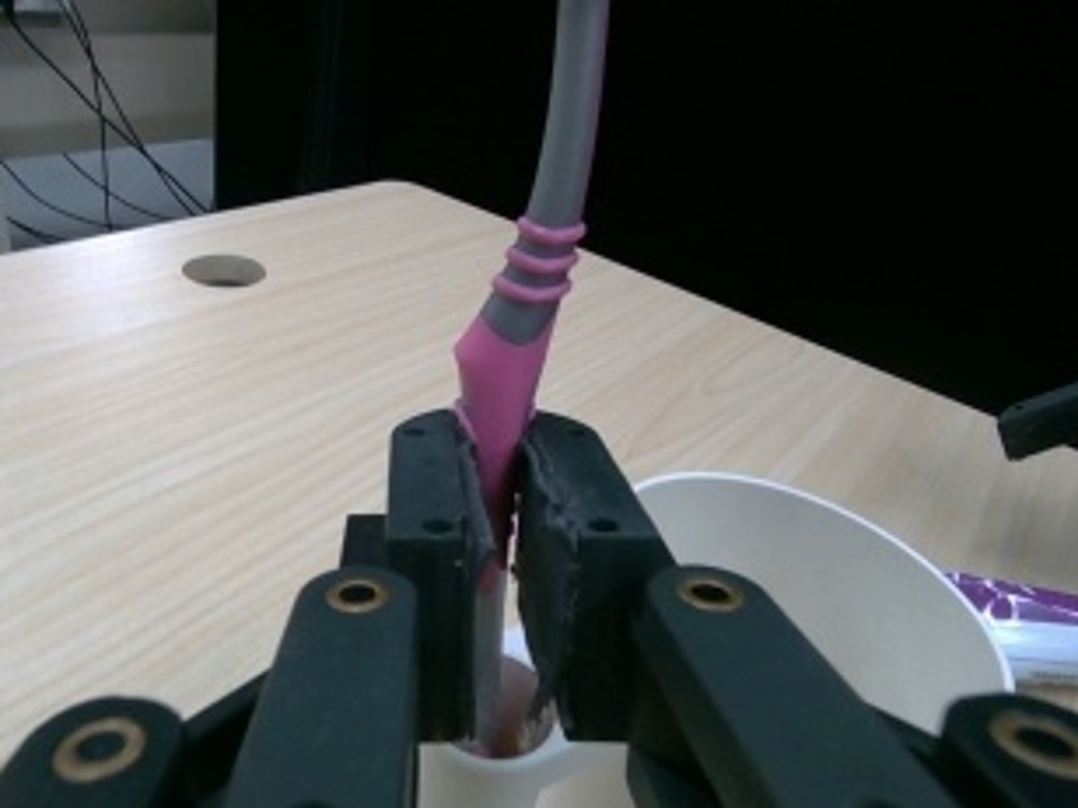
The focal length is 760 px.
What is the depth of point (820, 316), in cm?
78.0
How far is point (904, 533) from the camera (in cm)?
33.8
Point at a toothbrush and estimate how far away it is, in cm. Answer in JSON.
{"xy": [505, 341], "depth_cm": 9.3}
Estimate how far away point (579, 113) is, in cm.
8.8
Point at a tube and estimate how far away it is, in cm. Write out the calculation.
Location: (1076, 641)
Endpoints: (1048, 682), (1066, 593)
Size in the image = √((1066 - 1048)² + (682 - 593)²) = 91 px
True size ≈ 3.2 cm
Distance = focal length · true size / size in the image = 760 · 3.2 / 91 = 26.7 cm
